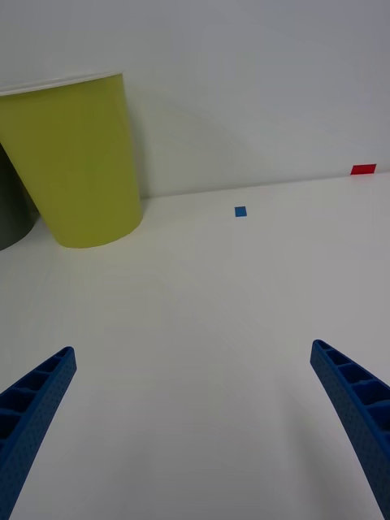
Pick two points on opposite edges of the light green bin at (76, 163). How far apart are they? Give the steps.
Physical span ≈ 22.9 cm
Edge pixels: (57, 86), (85, 247)
Apparent span = sqrt((85 - 57)^2 + (247 - 86)^2) = 163 px
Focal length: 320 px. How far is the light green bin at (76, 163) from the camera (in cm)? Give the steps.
Distance = focal length * physical span / apparent span = 320 * 22.9 / 163 = 45.0 cm
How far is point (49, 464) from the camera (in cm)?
23.9
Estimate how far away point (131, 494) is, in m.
0.215
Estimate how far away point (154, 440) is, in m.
0.244
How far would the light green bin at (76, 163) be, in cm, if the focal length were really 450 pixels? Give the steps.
Distance = focal length * physical span / apparent span = 450 * 22.9 / 163 = 63.2 cm
